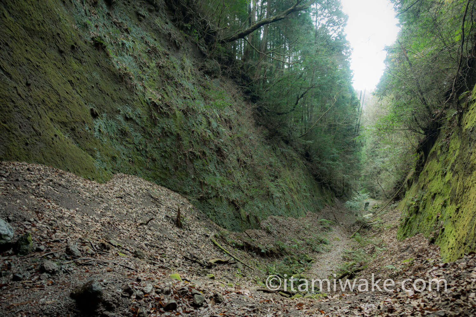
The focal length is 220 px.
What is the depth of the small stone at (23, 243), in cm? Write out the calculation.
Endpoints: (26, 232), (26, 254)
Actual size ≈ 31.5 cm
Apparent size = 254 - 232 = 22 px
Depth = focal length · actual size / apparent size = 220 · 31.5 / 22 = 315.0 cm
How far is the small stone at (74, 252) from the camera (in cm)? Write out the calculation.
Endpoints: (65, 249), (81, 253)
Actual size ≈ 26.1 cm
Apparent size = √((81 - 65)² + (253 - 249)²) = 16 px
Depth = focal length · actual size / apparent size = 220 · 26.1 / 16 = 358.9 cm
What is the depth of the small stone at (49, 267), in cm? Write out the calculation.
Endpoints: (40, 265), (58, 270)
Actual size ≈ 26.4 cm
Apparent size = √((58 - 40)² + (270 - 265)²) = 19 px
Depth = focal length · actual size / apparent size = 220 · 26.4 / 19 = 305.7 cm
